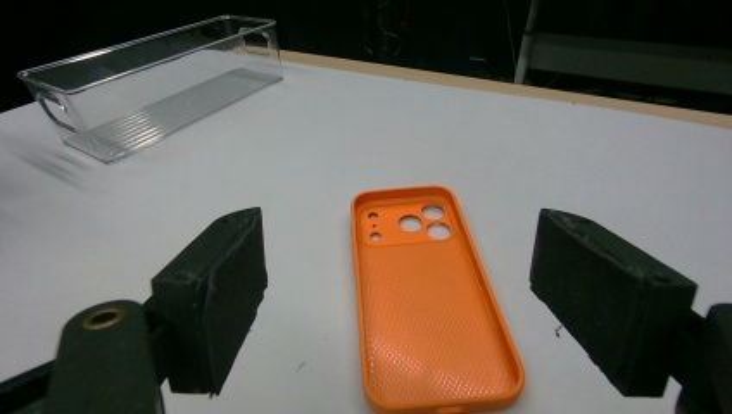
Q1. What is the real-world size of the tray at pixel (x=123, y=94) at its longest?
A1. About 25.4cm.

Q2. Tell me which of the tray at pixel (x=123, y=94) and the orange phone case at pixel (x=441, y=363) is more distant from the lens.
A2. The tray.

